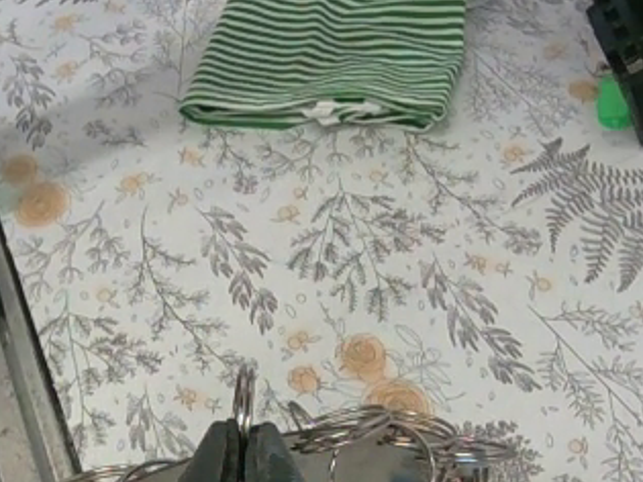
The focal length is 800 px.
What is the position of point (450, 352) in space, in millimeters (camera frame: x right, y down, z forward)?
(76, 67, 484)

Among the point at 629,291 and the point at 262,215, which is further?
the point at 262,215

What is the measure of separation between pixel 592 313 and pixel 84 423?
0.314m

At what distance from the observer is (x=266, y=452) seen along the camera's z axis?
0.398 ft

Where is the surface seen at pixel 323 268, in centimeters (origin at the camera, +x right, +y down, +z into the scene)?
(0.1, 1.9, 52.1)

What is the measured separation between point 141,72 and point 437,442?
0.371 metres

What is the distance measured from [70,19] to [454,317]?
412mm

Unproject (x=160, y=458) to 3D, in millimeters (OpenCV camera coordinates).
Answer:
(-92, 125, 443)

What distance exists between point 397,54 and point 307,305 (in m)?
0.217

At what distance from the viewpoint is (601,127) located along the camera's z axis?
0.586 metres

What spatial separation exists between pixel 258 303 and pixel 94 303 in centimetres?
10.7

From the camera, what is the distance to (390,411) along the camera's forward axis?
459 millimetres

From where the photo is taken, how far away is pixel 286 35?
0.634 meters

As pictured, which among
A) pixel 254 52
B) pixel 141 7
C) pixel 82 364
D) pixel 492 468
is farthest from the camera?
pixel 141 7

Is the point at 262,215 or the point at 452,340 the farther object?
the point at 262,215

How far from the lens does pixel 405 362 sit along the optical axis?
47.9 centimetres

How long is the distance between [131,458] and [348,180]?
0.789 feet

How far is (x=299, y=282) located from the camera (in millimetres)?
515

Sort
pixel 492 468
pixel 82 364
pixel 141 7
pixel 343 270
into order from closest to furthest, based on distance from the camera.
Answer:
pixel 492 468 < pixel 82 364 < pixel 343 270 < pixel 141 7

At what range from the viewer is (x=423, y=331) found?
49.2 centimetres

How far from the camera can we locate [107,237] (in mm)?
540

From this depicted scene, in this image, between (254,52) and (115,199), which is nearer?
(115,199)

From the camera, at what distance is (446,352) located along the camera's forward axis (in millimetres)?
484
